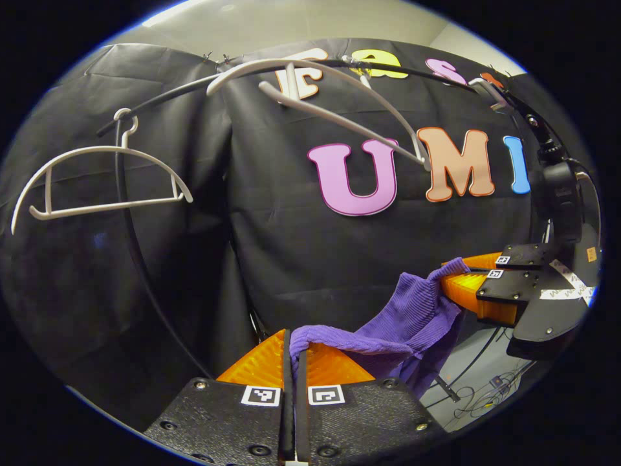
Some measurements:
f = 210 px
[request] How far is the point at (293,323) away from the point at (372,162)? Use m.
[reply] 0.684 m
[request] How distant is the point at (305,230) from the point at (150,129)? Use m.
[reply] 0.603 m
[request] The point at (145,224) is how far from the camera? Use m.
[reply] 0.363 m
[request] From the camera, how far is the point at (372,162)? Use m.
[reply] 0.632 m
[request] Along the viewing direction, how far away is the point at (293,323)? Use m.
[reply] 0.669 m
[request] Need depth of the point at (372,202) from the camera. Use m.
[reply] 0.634 m
[request] Tell me how far into the scene the point at (305,230) sits, measured from the camera. Use m.
[reply] 0.667 m
